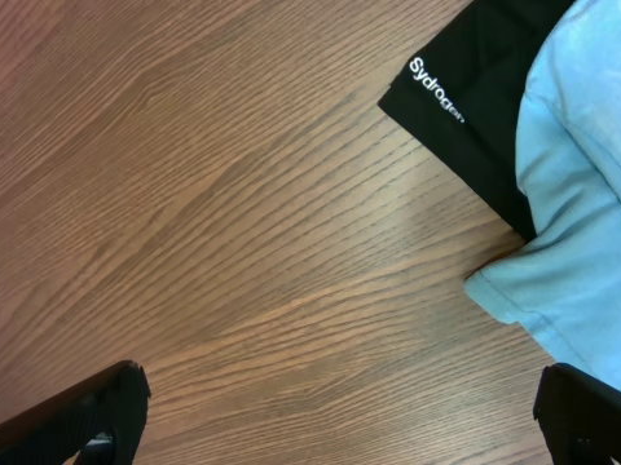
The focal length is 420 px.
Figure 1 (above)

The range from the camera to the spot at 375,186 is 12.0 inches.
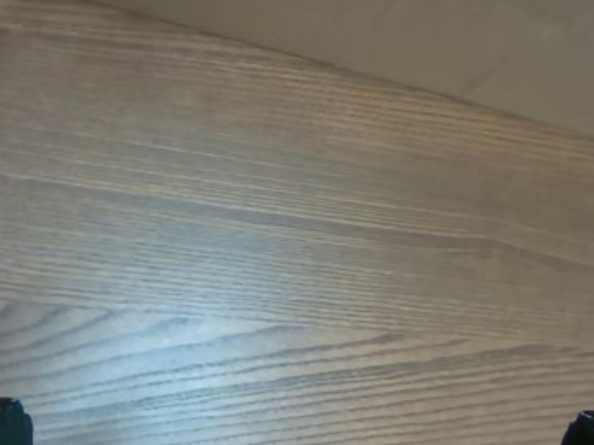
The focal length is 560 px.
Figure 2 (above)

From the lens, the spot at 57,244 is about 15.6 inches away.
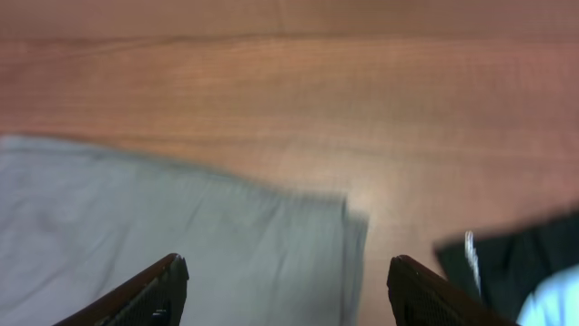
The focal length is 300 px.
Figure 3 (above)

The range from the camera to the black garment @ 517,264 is 11.2 inches.
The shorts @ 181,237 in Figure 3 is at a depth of 13.8 inches.
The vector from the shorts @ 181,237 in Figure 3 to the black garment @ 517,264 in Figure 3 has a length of 14.0 inches.
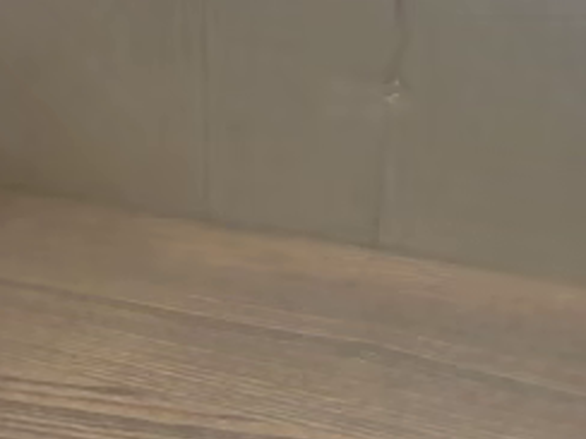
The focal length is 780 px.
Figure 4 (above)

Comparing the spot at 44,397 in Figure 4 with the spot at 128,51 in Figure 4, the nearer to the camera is the spot at 44,397 in Figure 4.
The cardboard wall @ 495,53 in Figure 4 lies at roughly 22.2 inches from the camera.
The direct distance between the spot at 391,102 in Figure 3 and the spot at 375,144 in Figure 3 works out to 2.4 inches.
